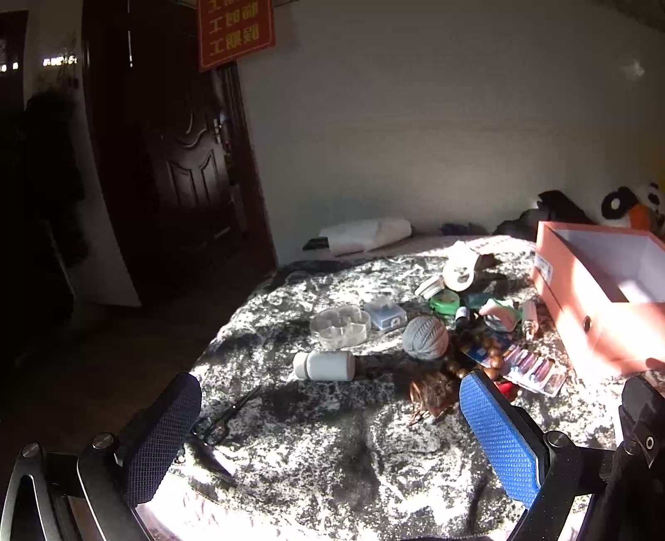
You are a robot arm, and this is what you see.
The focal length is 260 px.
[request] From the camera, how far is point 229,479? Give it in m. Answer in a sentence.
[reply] That's 0.276 meters.
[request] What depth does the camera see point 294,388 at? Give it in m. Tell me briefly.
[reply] Somewhere near 0.401 meters.
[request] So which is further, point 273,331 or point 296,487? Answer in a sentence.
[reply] I'd go with point 273,331.
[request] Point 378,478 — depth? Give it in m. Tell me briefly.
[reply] Maybe 0.262 meters.
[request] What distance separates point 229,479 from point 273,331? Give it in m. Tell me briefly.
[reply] Estimated: 0.291 meters.
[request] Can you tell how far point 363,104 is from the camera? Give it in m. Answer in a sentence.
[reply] I'd estimate 0.779 meters.
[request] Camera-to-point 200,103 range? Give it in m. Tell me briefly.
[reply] Maybe 1.531 meters.
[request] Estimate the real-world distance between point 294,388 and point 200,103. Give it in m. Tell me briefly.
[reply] Best guess: 1.881 meters.
